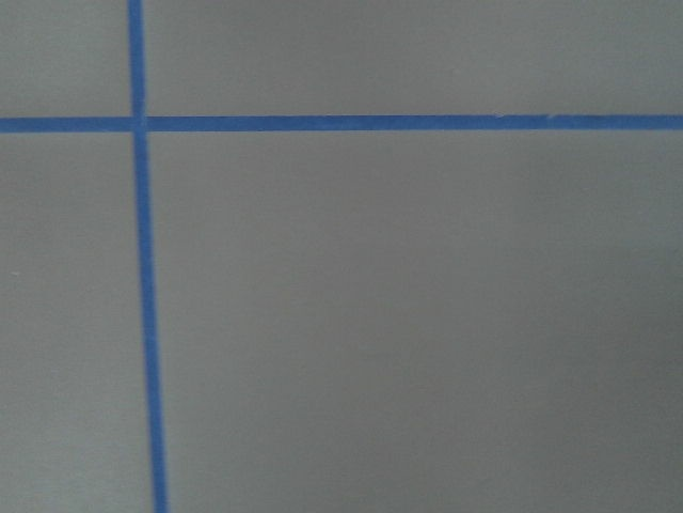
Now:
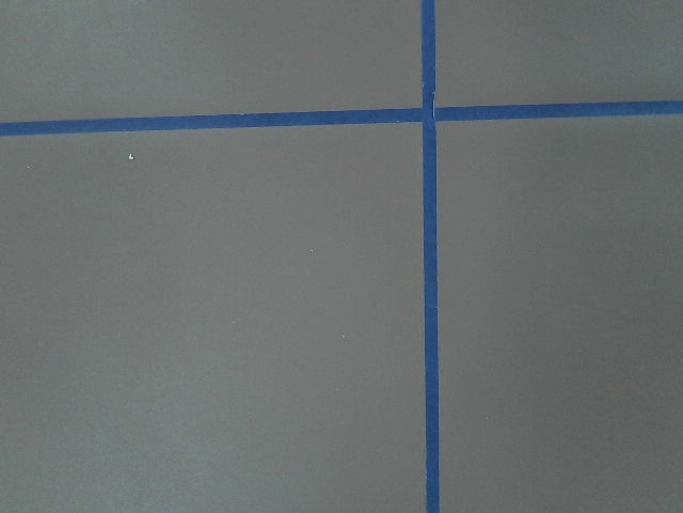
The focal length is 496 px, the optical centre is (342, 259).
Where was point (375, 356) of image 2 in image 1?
[133, 394]
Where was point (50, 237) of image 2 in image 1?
out of view
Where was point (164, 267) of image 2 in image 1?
out of view
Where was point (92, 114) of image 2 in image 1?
out of view
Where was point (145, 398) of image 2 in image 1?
out of view
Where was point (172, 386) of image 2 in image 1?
out of view
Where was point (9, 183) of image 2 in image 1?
out of view
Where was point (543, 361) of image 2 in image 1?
[319, 396]
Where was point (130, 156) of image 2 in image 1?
out of view
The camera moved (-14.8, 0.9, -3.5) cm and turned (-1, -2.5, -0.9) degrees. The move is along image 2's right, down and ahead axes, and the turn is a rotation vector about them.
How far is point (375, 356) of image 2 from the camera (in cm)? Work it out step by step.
Same point in image 1: (133, 394)
Lens distortion: small
Without the rotation = (133, 394) rotated by (1, 2.5, 0.9) degrees = (157, 379)
Shift in x = 157 − 375 = -218 px
Pixels from centre = 157 − 342 = -185 px
Depth = (focal length × move right − pixels from centre × move ahead) ÷ shift = (496 × (-14.8) − (-185) × (-3.5)) ÷ (-218) = (-7340.8 − 647.5) ÷ (-218) = -7988.3 ÷ (-218) = 36.6 cm
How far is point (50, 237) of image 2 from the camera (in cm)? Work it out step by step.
Same point in image 1: out of view, so can't triangulate
Estimated depth ≈ 37.6 cm
